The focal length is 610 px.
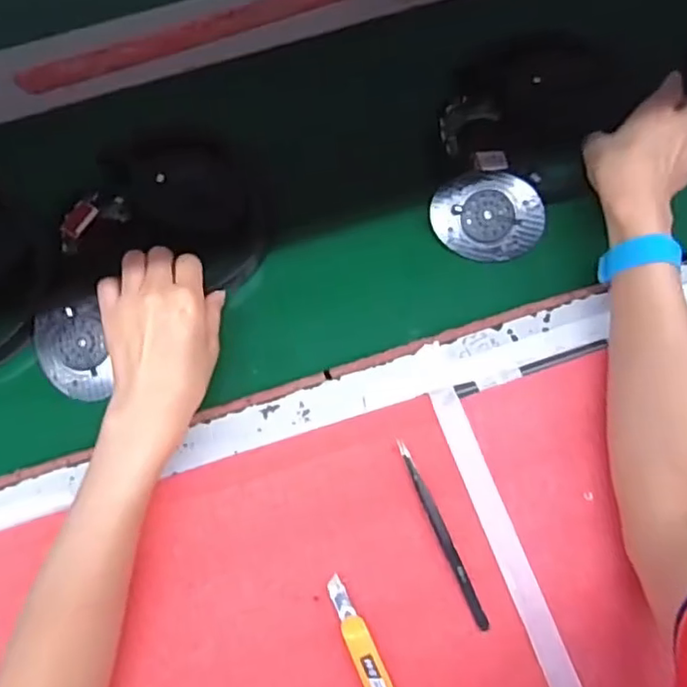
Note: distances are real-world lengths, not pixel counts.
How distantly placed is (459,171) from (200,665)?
0.42 meters

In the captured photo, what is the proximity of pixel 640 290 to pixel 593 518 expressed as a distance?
6.25 inches

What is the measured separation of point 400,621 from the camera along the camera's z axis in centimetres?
41.1

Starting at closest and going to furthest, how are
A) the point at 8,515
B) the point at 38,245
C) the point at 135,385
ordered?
the point at 135,385 → the point at 8,515 → the point at 38,245

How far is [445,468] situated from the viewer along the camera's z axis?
0.44 m

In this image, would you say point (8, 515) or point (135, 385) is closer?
point (135, 385)

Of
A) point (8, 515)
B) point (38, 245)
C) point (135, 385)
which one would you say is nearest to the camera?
point (135, 385)

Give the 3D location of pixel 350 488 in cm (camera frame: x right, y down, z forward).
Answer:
(0.4, 10.4, 43.5)

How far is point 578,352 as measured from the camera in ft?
1.56

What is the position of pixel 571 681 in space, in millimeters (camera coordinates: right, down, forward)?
(146, 218, 396)

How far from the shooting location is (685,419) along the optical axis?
1.320ft

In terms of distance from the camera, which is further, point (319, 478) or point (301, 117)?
point (301, 117)

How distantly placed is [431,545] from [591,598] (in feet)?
0.35

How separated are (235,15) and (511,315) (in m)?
0.37

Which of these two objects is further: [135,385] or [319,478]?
[319,478]

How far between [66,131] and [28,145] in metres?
0.03

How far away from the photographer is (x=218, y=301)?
45.5cm

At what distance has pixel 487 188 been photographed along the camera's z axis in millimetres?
498

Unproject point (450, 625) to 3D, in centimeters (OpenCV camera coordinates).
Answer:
(7.1, 18.9, 40.8)

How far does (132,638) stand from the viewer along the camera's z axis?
39.6 cm

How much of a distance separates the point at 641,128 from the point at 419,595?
37.6 centimetres

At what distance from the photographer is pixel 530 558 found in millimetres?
420

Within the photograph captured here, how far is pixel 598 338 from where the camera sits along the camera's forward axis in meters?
0.47
